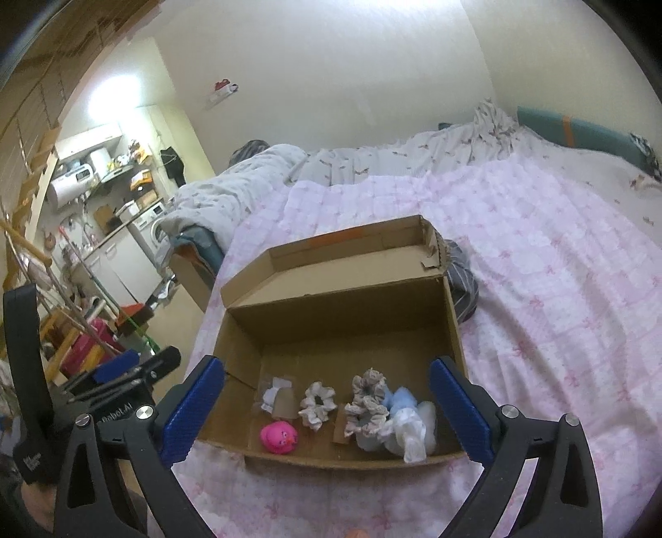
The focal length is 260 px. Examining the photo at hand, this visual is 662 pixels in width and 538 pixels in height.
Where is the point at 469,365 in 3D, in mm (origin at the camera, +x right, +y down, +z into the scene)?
(185, 103, 287)

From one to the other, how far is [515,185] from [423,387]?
655mm

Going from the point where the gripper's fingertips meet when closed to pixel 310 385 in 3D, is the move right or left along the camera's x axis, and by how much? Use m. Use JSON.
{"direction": "left", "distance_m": 0.026}

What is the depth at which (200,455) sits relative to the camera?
0.29 meters

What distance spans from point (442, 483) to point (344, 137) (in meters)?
1.71

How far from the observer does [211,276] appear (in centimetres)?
62.6

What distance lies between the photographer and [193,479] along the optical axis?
25.8 centimetres

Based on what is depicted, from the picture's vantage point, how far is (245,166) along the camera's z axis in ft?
3.45

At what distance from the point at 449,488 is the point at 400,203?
65.1 cm

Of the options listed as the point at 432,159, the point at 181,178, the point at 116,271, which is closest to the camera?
the point at 432,159

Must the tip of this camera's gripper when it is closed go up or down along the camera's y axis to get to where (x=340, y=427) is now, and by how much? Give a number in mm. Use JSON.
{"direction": "down", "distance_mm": 135}

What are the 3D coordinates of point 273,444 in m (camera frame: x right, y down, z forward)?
(-0.067, 0.191, 0.261)

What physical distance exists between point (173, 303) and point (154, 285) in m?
0.70

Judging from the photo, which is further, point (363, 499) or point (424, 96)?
point (424, 96)

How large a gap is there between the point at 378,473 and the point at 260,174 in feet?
3.35

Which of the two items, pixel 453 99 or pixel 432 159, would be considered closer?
pixel 432 159

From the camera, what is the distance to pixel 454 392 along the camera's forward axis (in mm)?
83

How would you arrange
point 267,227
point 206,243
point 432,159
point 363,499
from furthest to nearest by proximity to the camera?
point 432,159 → point 267,227 → point 206,243 → point 363,499

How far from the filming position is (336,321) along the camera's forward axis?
0.34 meters

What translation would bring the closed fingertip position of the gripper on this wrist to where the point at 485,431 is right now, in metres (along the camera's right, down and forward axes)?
(0.047, 0.008, -0.071)

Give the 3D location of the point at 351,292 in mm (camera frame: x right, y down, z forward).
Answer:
(26, 6, 285)

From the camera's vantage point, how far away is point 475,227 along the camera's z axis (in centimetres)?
48.2

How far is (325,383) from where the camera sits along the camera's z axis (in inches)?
13.00

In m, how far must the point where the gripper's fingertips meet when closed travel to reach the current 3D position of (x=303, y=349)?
0.26

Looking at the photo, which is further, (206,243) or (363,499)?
(206,243)

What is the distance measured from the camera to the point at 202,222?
1.917ft

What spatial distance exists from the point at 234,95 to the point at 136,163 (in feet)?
6.55
